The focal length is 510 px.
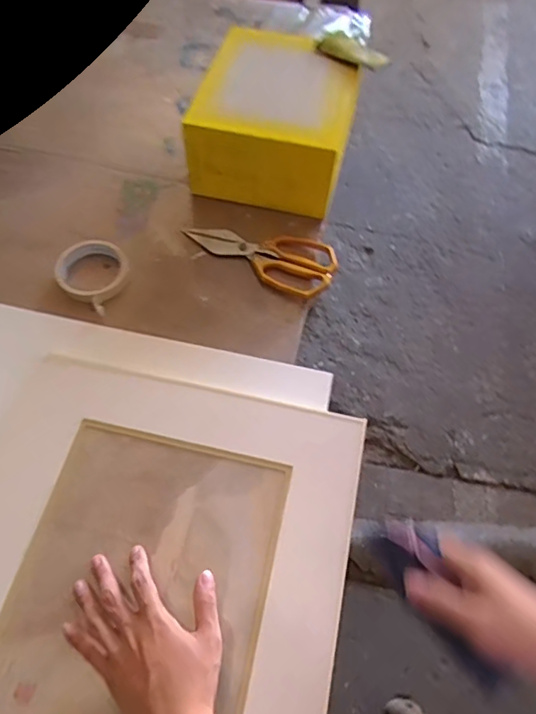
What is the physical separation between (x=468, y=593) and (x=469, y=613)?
1.4cm

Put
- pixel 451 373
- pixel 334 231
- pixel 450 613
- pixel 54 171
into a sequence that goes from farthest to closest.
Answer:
pixel 334 231 > pixel 451 373 > pixel 54 171 > pixel 450 613

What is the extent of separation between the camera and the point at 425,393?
1.477 meters

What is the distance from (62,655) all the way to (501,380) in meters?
1.362

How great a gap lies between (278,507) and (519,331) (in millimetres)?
1303

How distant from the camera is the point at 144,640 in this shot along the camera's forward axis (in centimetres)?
45.1

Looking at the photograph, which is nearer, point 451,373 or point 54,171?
point 54,171

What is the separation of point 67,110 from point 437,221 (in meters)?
1.320

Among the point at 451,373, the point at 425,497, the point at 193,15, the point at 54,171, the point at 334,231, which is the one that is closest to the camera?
the point at 54,171

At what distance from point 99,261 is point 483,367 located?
1.202 m

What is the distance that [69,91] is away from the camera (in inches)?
36.35

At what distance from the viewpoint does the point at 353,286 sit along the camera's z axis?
1654mm

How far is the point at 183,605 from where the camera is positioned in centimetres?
49.8

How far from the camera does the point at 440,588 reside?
41.3cm

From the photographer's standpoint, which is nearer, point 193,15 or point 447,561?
point 447,561

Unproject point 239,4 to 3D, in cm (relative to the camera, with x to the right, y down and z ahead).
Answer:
(-5.9, -73.8, 107.2)

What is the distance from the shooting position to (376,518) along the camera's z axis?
4.197 ft

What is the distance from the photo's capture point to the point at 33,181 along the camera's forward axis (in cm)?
80.6

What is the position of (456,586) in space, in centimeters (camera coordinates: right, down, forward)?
(15.1, 18.4, 41.1)

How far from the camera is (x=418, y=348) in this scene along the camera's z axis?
1.559 m

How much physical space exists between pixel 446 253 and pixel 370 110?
2.287 feet

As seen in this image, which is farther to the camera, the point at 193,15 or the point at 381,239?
the point at 381,239

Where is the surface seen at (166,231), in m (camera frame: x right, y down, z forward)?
(-0.148, -0.183, 0.749)
